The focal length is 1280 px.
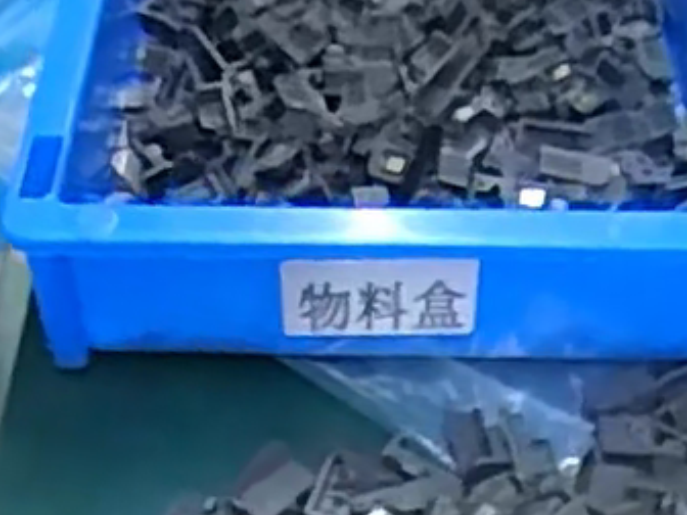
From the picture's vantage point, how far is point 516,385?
357 millimetres

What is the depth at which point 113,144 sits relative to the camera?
1.280 ft

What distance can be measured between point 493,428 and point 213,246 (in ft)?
0.300

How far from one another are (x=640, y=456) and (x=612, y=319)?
0.036m

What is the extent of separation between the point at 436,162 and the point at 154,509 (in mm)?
126

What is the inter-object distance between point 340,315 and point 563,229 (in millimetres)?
66

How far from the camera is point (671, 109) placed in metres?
0.402

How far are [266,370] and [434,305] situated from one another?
5.3 cm

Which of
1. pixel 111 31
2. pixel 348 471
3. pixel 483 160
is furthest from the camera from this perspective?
pixel 111 31

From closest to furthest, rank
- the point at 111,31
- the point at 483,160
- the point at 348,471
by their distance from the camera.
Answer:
the point at 348,471 < the point at 483,160 < the point at 111,31

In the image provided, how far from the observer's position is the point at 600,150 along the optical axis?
377mm

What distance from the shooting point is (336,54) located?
39.8 centimetres

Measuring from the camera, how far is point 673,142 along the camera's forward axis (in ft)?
1.289

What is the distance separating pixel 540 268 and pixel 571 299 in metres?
0.021

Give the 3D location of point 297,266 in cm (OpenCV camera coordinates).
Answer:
(-1.2, 0.2, 32.6)

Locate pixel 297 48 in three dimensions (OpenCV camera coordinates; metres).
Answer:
(-0.015, -0.067, 0.404)

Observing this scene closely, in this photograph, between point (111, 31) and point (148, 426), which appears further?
point (111, 31)

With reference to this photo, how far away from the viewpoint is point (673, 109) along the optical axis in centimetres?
40.4

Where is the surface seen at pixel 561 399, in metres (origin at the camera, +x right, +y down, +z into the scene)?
(0.059, 0.039, 0.350)

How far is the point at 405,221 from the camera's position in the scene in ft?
1.012

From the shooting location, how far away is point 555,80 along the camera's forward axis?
0.397 metres

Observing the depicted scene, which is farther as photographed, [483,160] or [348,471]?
[483,160]
